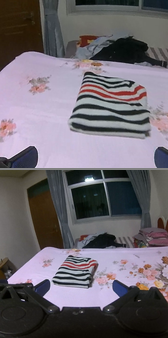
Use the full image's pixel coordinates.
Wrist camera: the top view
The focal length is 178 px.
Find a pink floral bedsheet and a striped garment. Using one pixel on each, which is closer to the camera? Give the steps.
Pink floral bedsheet: pixel (49, 155), depth ≈ 44.4 cm
Striped garment: pixel (111, 105), depth ≈ 55.3 cm
Compare the depths: 44.4 < 55.3
Closer: pink floral bedsheet
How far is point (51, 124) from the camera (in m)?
0.529
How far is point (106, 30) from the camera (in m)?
2.036
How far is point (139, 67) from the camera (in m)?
0.851
